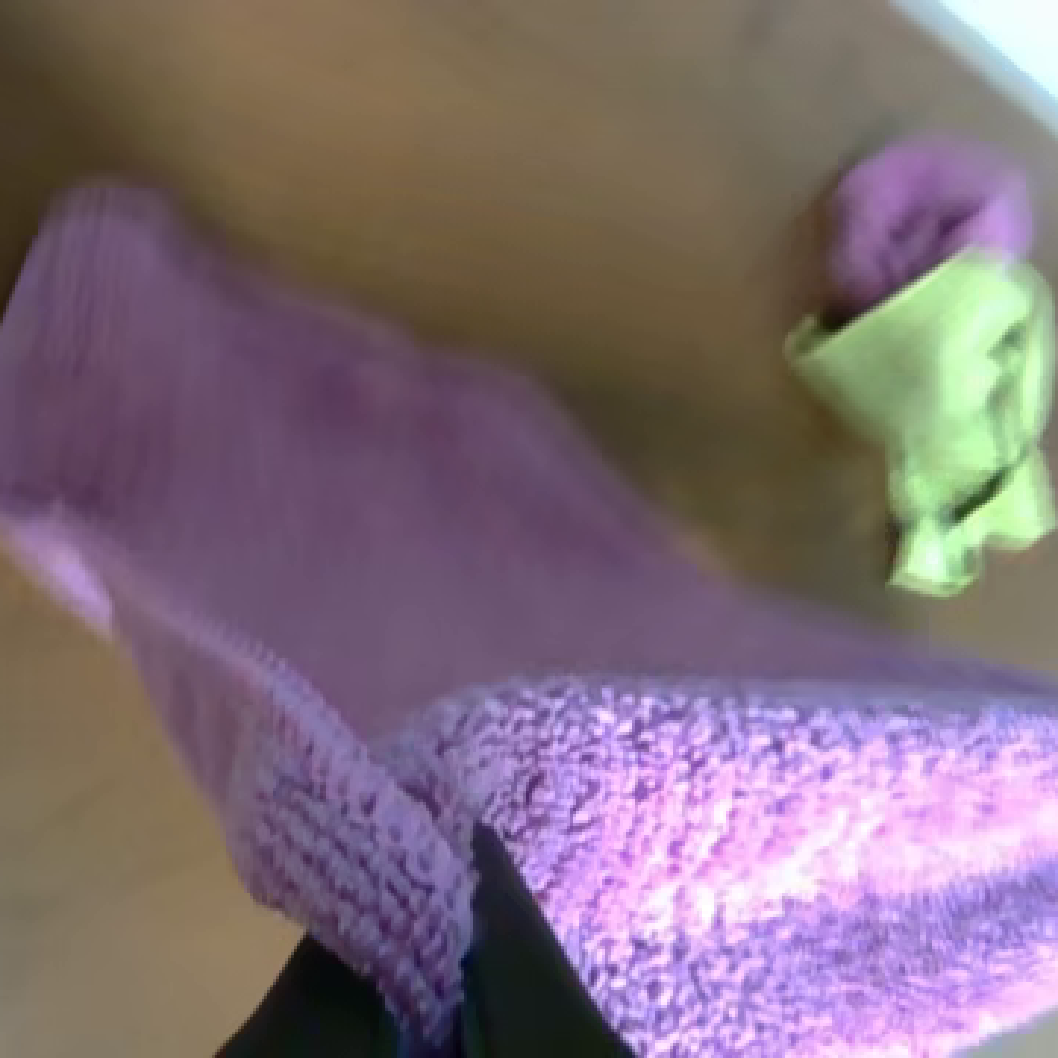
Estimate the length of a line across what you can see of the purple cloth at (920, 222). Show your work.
Physical span ≈ 7.0 cm
Endpoints: (892, 144), (936, 266)
Span in the image = √((936 - 892)² + (266 - 144)²) = 130 px
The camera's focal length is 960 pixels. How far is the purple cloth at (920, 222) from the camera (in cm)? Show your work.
Depth = focal length · physical span / span in the image = 960 · 7.0 / 130 = 51.7 cm
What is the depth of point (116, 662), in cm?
24.8
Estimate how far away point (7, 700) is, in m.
0.230
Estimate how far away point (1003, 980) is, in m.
0.172
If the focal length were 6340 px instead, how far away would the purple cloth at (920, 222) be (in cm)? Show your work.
Depth = focal length · physical span / span in the image = 6340 · 7.0 / 130 = 341.4 cm
